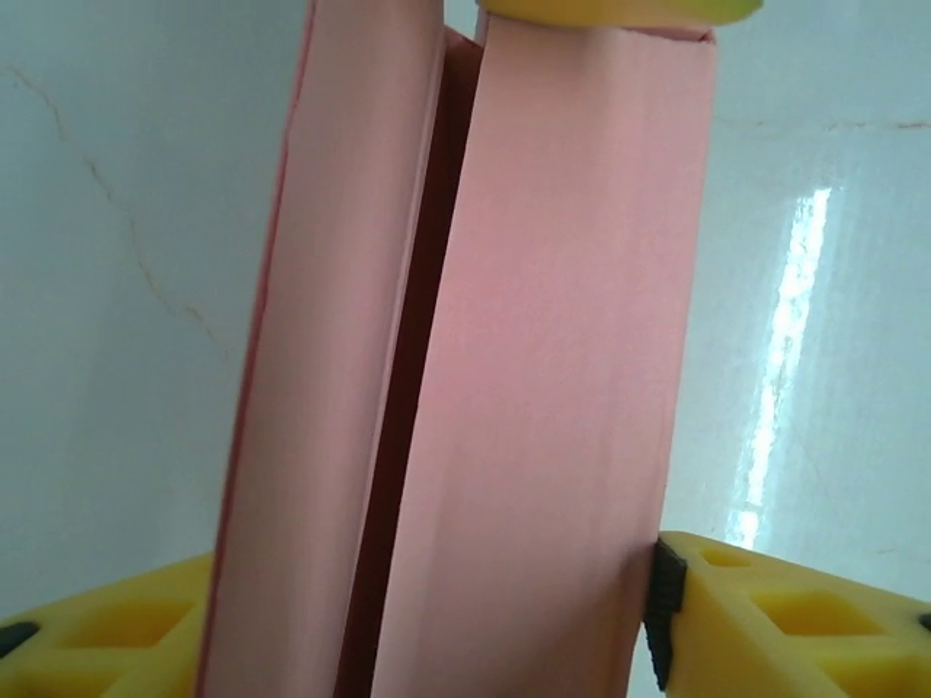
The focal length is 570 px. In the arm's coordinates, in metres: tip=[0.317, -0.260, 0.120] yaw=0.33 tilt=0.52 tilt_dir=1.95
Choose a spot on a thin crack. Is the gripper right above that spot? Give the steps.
Thin crack: pixel (89, 163)
Going straight down, the gripper lands at: (475, 560)
Error right in the image ~ -0.139 m
Error up in the image ~ 0.111 m
Image right, in the arm's axes = (cos(yaw), sin(yaw)) = (cos(0.33), sin(0.33)) = (0.946, 0.324)
Image up, in the arm's axes = (-sin(yaw), cos(yaw)) = (-0.324, 0.946)
Move = error right * image right + error up * image up = -0.139 * (0.946, 0.324) + 0.111 * (-0.324, 0.946) = (-0.167, 0.060) m
New position = tip + move = (0.317, -0.260) + (-0.167, 0.060) = (0.150, -0.200) m
Distance to move = sqrt((-0.167)**2 + 0.060**2) = 0.177 m
Lined up (within 0.02 m)? 0.177 >= 0.02, so no
